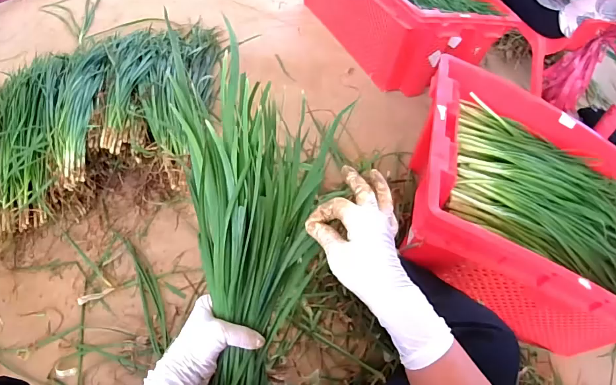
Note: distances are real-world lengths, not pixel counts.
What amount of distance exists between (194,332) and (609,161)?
103.1 centimetres

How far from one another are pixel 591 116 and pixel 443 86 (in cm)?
104.5

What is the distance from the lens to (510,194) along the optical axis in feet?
2.127

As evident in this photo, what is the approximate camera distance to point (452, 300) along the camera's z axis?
488 mm

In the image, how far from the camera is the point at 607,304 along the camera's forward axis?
21.42 inches

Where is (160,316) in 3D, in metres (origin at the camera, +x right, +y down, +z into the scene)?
(-0.268, 0.225, 0.682)

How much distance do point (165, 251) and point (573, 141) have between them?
93.7 centimetres

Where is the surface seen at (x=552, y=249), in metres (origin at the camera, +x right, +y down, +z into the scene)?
(0.449, 0.081, 0.636)

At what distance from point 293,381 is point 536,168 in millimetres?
610

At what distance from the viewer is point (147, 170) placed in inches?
33.20

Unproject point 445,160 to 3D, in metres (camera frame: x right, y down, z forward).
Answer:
(0.212, -0.055, 0.604)

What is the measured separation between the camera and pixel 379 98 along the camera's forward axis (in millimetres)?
1144

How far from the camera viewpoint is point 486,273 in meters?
0.644

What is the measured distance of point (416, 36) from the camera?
950mm

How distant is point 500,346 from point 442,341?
0.516 feet

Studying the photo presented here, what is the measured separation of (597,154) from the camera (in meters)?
0.815

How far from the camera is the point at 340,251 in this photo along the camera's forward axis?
379 mm
